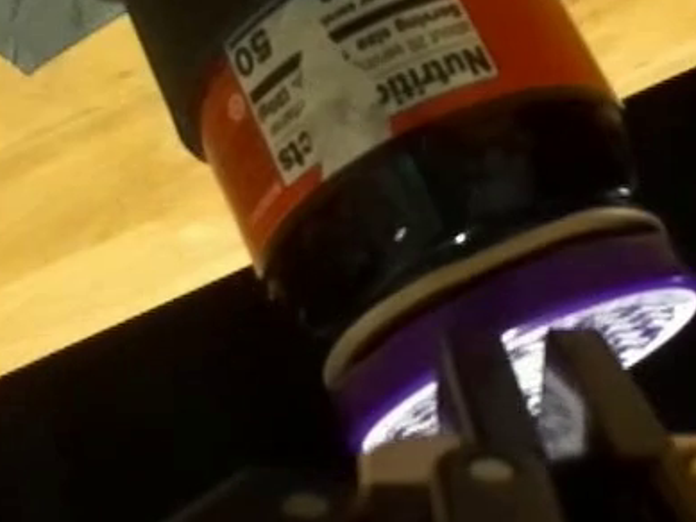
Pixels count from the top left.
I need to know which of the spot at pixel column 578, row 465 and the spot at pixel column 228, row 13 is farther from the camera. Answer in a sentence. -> It's the spot at pixel column 228, row 13.
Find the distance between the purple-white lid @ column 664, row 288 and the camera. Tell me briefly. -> Somewhere near 0.204 m.
